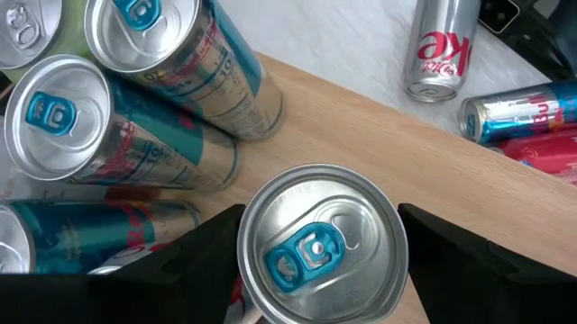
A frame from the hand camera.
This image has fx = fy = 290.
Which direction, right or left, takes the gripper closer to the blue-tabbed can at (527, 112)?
right
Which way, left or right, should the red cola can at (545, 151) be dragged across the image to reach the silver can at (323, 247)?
left
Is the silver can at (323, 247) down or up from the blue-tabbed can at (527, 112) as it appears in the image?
down
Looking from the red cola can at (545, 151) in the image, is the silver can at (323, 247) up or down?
down
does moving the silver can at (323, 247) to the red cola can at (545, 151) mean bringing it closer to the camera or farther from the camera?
farther
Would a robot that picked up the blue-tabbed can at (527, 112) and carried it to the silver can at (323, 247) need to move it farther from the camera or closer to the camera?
closer
